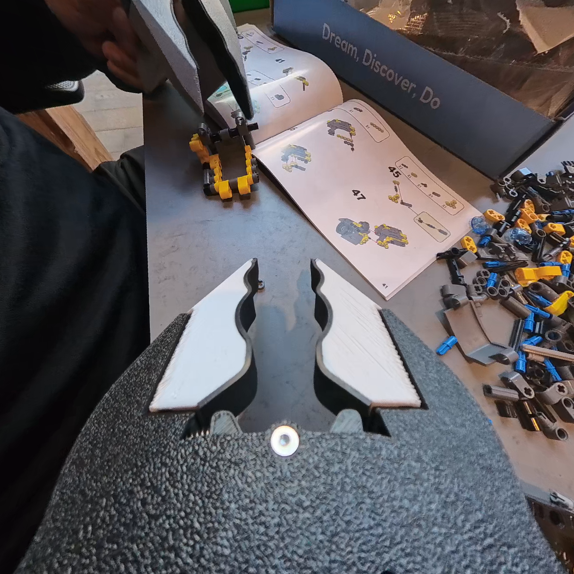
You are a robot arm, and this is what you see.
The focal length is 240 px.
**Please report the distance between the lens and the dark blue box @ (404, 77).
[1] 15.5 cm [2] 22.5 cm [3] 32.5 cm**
[2] 22.5 cm

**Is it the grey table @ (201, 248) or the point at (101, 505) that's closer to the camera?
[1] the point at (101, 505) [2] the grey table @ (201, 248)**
[1] the point at (101, 505)

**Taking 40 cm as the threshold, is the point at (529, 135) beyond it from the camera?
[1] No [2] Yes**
[1] No

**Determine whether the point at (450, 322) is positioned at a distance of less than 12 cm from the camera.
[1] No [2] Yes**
[1] No

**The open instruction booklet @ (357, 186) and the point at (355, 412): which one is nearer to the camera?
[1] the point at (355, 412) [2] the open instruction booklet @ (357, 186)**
[1] the point at (355, 412)

